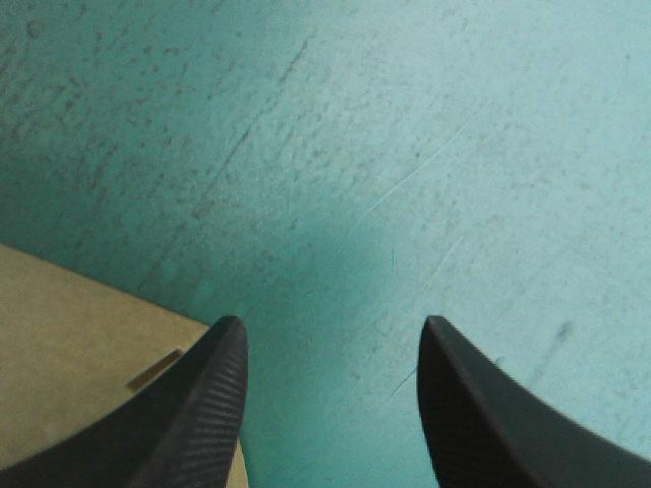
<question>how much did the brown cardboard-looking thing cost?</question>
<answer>i can't tell its price from the photo.</answer>
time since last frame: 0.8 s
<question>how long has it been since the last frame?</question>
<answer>0.8 s</answer>
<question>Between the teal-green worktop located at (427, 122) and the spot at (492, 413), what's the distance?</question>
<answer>20 centimetres</answer>
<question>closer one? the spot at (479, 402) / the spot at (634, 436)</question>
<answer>the spot at (479, 402)</answer>
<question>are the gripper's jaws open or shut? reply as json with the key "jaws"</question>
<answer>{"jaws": "open"}</answer>
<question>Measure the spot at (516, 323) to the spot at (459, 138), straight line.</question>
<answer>10 centimetres</answer>
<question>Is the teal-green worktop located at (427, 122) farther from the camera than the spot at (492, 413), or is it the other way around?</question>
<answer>the teal-green worktop located at (427, 122)</answer>
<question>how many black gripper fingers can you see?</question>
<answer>there are two black gripper fingers.</answer>
